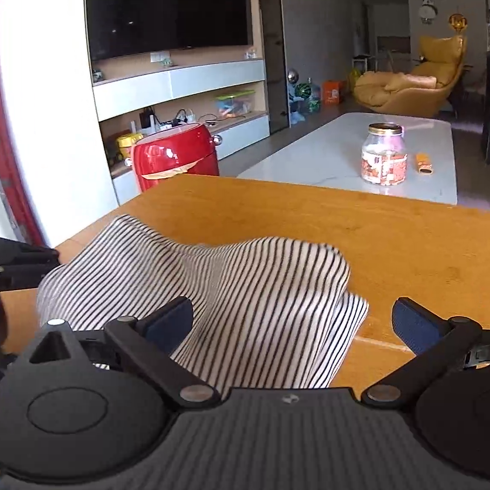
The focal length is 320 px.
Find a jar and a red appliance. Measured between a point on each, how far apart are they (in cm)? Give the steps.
Jar: at (384, 156), depth ≈ 74.5 cm
Red appliance: at (183, 148), depth ≈ 81.4 cm
Offset in the image plane ≈ 52.2 cm
Depth offset = 81.4 - 74.5 = 6.9 cm
Distance = √(offset in the image plane² + depth offset²) = √(52.2² + 6.9²) = 52.7 cm
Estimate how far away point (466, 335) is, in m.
0.075
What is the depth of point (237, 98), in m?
2.676
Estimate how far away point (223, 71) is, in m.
2.226
